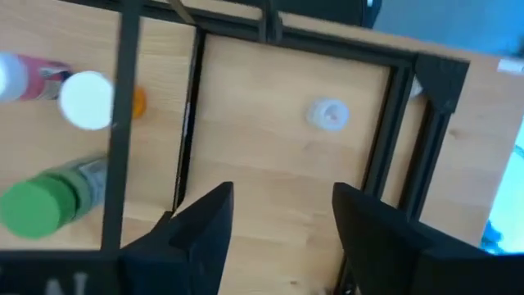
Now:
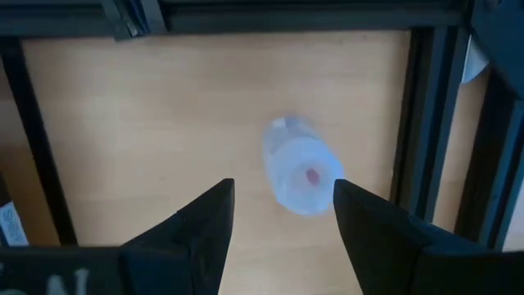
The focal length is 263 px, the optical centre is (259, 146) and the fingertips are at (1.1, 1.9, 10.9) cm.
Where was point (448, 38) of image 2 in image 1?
[404, 73]
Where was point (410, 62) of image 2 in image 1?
[387, 83]
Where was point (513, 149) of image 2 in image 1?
[433, 141]
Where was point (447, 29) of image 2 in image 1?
[404, 68]
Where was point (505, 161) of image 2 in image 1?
[428, 146]
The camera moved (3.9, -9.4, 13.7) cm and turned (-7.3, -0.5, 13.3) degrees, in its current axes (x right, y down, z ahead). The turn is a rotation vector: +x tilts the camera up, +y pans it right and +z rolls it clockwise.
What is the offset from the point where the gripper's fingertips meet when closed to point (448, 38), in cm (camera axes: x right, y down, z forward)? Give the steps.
Same point in image 1: (404, 73)
Lens distortion: small
Corrected for the turn = (404, 73) rotated by (7.3, 0.5, -13.3) degrees = (389, 1)
Shift in x = 389 − 448 = -59 px
Pixels from centre = 389 − 259 = 130 px
Depth = (focal length × move right − pixels from centre × move ahead) ÷ shift = (263 × 3.9 − 130 × 13.7) ÷ (-59) = (1025.7 − 1781) ÷ (-59) = -755.3 ÷ (-59) = 12.8 cm
Right of the camera = (x − centre x) × depth ÷ focal length = (448 − 259) × 12.8 ÷ 263 = 9.2 cm
Down from the camera = (y − centre y) × depth ÷ focal length = (38 − 146) × 12.8 ÷ 263 = -5.3 cm
Offset = (right, down, depth) − fingertips = (9.2, -5.3, 12.8) − (1.1, 1.9, 10.9) = (8.1, -7.2, 1.9) cm
Between the fingers? no
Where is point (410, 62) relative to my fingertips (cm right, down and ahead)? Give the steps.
Same point in image 1: (387, 83)
Lens distortion: small
Corrected for the turn = (387, 83) rotated by (7.3, 0.5, -13.3) degrees = (373, 16)
Shift in y = 16 − 62 = -46 px
Pixels from centre = 16 − 146 = -130 px
Depth = (focal length × move down − pixels from centre × move ahead) ÷ shift = (263 × (-9.4) − (-130) × 13.7) ÷ (-46) = (-2472.2 − (-1781)) ÷ (-46) = -691.2 ÷ (-46) = 15.0 cm
Right of the camera = (x − centre x) × depth ÷ focal length = (410 − 259) × 15.0 ÷ 263 = 8.6 cm
Down from the camera = (y − centre y) × depth ÷ focal length = (62 − 146) × 15.0 ÷ 263 = -4.8 cm
Offset = (right, down, depth) − fingertips = (8.6, -4.8, 15.0) − (1.1, 1.9, 10.9) = (7.5, -6.7, 4.1) cm
Between the fingers? no
